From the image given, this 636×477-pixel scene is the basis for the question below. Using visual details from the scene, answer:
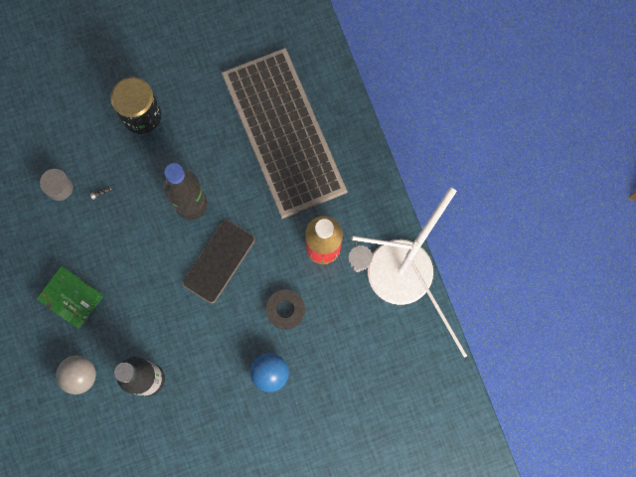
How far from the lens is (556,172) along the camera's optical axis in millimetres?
2783

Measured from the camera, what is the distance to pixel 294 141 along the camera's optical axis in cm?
181.2

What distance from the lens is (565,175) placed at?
2781mm

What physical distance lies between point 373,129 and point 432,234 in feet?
3.141

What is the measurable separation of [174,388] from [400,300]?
1.416 feet

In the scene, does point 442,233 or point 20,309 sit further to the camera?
point 442,233

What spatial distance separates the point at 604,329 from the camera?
270.0 cm

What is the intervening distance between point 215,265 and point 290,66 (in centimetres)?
40.1

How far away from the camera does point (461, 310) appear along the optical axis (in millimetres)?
2706

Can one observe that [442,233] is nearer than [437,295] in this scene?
No

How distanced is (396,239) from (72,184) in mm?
601

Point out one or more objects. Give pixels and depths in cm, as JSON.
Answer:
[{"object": "bottle", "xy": [184, 192], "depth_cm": 163.7}]

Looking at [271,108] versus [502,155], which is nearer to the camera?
[271,108]

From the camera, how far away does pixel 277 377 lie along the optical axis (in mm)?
1684

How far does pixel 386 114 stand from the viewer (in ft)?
9.220

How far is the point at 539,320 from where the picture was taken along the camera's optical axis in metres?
2.703

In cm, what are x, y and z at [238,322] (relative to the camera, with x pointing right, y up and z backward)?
(-14.4, -15.1, -176.4)

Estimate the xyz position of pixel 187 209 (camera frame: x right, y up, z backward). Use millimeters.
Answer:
(-227, 51, -1709)
